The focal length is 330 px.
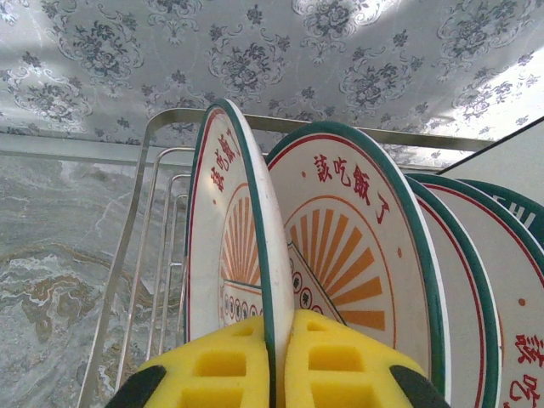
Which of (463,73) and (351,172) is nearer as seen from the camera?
(351,172)

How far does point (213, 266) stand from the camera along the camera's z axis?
17.2cm

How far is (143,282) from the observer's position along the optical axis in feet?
0.900

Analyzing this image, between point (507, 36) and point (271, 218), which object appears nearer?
point (271, 218)

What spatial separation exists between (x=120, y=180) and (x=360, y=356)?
303 millimetres

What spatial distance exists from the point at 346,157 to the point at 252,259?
5.7 centimetres

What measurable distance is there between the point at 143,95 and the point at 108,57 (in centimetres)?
4.3

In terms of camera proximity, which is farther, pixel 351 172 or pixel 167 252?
pixel 167 252

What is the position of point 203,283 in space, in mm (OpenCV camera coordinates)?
(-38, 43, 179)

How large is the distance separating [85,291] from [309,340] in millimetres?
250

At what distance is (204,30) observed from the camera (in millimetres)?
249

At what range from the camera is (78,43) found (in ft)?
0.837

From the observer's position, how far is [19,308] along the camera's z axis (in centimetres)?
24.9

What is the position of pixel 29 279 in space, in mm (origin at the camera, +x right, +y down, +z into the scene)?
(-193, 59, 260)

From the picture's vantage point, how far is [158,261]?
0.282 m

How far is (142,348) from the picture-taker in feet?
0.823

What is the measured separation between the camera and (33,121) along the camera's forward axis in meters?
0.325

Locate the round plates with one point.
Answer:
(358,247)
